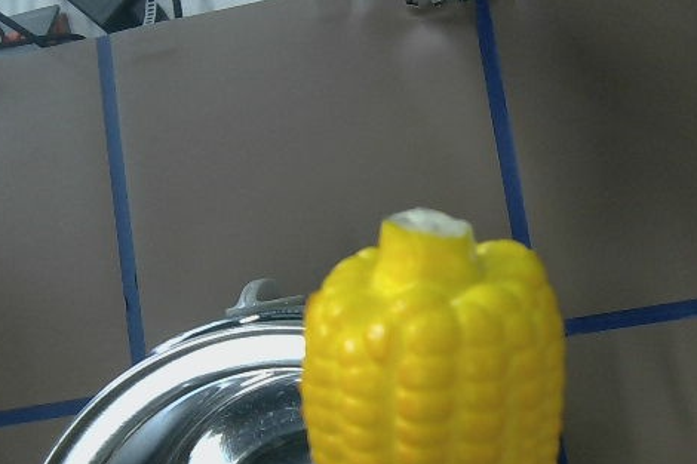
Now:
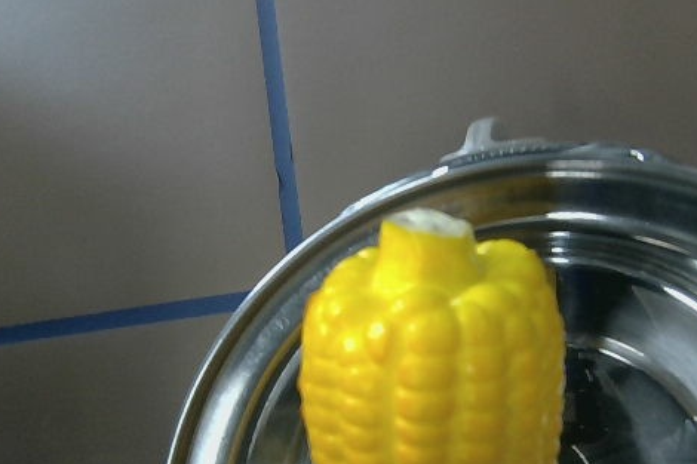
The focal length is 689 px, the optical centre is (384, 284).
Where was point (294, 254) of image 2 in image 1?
[107, 389]
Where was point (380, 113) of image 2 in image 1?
[208, 250]
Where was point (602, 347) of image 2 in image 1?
hidden
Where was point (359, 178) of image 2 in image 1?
[191, 302]
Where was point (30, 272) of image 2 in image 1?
out of view
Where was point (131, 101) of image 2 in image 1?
[1, 235]
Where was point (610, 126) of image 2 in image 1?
hidden
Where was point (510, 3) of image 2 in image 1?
[308, 169]
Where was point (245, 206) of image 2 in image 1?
[97, 325]
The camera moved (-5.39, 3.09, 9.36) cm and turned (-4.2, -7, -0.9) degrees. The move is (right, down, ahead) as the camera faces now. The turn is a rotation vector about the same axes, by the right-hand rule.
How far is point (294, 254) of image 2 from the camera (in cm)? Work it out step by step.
Match in image 1: (107, 389)
Lens distortion: small
Without the rotation = (107, 389) rotated by (4.2, 7, 0.9) degrees = (201, 331)
Shift in x = 201 - 294 = -93 px
Pixels from centre = 201 - 384 = -183 px
Depth = (focal length * move right - pixels from centre * move ahead) / shift = (689 * (-5.39) - (-183) * 9.36) / (-93) = (-3713.71 - (-1712.88)) / (-93) = -2000.83 / (-93) = 21.5 cm
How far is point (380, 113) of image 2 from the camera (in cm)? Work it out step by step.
Match in image 1: (208, 250)
Lens distortion: small
Without the rotation = (208, 250) rotated by (4.2, 7, 0.9) degrees = (296, 198)
Shift in y = 198 - 113 = 85 px
Pixels from centre = 198 - 284 = -86 px
Depth = (focal length * move down - pixels from centre * move ahead) / shift = (689 * 3.09 - (-86) * 9.36) / 85 = (2129.01 - (-804.96)) / 85 = 2933.97 / 85 = 34.5 cm
